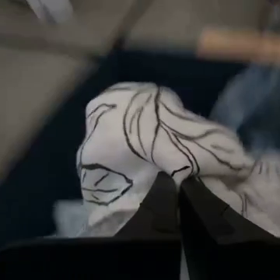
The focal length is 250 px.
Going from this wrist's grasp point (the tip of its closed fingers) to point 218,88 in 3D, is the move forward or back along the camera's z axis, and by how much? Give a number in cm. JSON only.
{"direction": "forward", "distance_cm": 15.2}

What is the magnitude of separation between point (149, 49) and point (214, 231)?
252 mm

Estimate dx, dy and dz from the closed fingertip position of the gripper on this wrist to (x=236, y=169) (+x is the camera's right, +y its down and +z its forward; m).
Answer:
(0.028, -0.006, 0.008)

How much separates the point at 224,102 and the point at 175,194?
198mm

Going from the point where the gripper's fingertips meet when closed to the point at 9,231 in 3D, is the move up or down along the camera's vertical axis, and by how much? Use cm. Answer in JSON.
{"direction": "down", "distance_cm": 5.9}

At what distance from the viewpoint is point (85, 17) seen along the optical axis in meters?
2.123

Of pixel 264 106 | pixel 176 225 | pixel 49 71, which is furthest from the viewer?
pixel 49 71

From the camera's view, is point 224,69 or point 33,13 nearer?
point 224,69

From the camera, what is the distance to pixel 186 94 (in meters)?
0.283

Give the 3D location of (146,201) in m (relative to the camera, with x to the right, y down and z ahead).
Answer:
(0.002, 0.019, 0.078)

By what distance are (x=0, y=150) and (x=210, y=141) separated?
1.697 metres

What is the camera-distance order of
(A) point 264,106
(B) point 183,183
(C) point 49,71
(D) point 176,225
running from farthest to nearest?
(C) point 49,71, (A) point 264,106, (B) point 183,183, (D) point 176,225

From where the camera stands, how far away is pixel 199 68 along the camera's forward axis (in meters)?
0.257

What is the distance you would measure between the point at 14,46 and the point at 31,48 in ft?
0.585

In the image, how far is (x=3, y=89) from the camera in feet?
6.128

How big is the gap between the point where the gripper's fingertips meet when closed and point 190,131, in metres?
0.028

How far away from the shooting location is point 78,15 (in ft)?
7.094

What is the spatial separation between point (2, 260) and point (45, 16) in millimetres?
2494

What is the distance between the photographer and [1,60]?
2063 millimetres

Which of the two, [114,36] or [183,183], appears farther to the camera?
[114,36]

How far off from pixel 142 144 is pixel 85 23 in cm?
222.6

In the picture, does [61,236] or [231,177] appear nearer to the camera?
[231,177]

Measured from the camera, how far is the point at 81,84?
0.283 meters

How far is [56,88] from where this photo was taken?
5.757 feet

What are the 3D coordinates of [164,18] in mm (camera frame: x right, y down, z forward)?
(188, -921, 1900)

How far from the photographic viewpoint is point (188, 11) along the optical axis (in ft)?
6.176

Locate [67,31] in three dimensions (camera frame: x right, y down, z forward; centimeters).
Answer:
(-58.3, -87.6, 207.8)
